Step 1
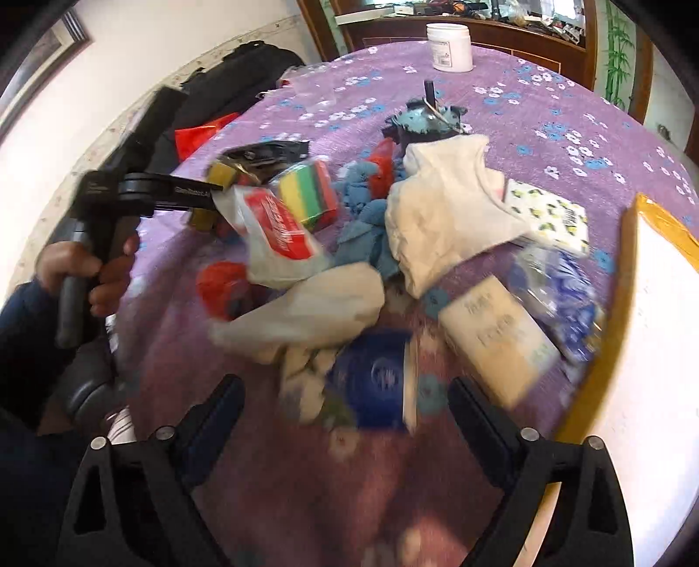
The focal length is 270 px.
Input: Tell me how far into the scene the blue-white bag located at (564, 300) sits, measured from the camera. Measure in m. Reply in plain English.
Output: The blue-white bag located at (564, 300) lies at roughly 0.112m from the camera.
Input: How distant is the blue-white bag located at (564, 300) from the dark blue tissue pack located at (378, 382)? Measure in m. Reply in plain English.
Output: In the real scene, the dark blue tissue pack located at (378, 382) and the blue-white bag located at (564, 300) are separated by 0.115m, point to point.
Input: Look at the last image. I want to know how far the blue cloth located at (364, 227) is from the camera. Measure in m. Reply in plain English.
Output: The z-distance from the camera to the blue cloth located at (364, 227) is 0.165m.
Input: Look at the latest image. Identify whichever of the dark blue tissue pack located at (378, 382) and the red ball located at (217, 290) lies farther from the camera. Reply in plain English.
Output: Between the red ball located at (217, 290) and the dark blue tissue pack located at (378, 382), the one that lies farther from the camera is the red ball.
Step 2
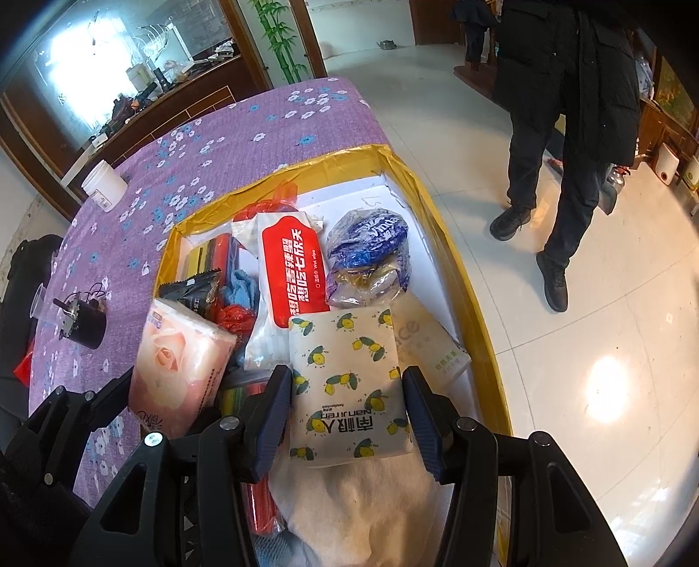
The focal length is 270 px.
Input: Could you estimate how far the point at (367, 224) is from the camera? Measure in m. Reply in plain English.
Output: The camera is separated from the point at (367, 224) by 0.167m.
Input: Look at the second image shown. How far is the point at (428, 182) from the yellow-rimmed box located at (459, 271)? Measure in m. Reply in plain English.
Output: As the crow flies, the point at (428, 182) to the yellow-rimmed box located at (459, 271) is 1.322m.
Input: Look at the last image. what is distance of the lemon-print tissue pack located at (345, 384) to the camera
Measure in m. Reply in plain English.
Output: The range from the camera to the lemon-print tissue pack located at (345, 384) is 0.114m.
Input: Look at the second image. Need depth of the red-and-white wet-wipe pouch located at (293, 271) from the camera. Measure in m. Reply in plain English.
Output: The z-distance from the camera to the red-and-white wet-wipe pouch located at (293, 271) is 0.164m.
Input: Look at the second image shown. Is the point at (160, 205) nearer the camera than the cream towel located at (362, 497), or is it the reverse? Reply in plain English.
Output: Between the point at (160, 205) and the cream towel located at (362, 497), the one closer to the camera is the cream towel located at (362, 497).
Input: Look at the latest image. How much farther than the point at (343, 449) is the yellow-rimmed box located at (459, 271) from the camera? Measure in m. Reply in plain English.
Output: The additional distance from the camera to the yellow-rimmed box located at (459, 271), beyond the point at (343, 449), is 0.029m.
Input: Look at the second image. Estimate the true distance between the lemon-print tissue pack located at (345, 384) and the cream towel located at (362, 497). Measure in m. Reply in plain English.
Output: The distance separating the lemon-print tissue pack located at (345, 384) and the cream towel located at (362, 497) is roughly 0.062m.
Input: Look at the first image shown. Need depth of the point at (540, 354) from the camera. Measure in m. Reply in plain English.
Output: The depth of the point at (540, 354) is 0.114m.
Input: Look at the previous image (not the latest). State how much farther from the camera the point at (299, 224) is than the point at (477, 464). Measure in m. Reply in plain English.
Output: Along the optical axis, the point at (299, 224) is offset behind the point at (477, 464) by 0.082m.
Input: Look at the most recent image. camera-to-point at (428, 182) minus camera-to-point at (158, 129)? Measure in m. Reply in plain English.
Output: The difference in camera distance, the point at (428, 182) minus the point at (158, 129), is 0.469m.
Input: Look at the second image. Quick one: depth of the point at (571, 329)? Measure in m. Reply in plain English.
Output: The z-distance from the camera to the point at (571, 329) is 0.790m.
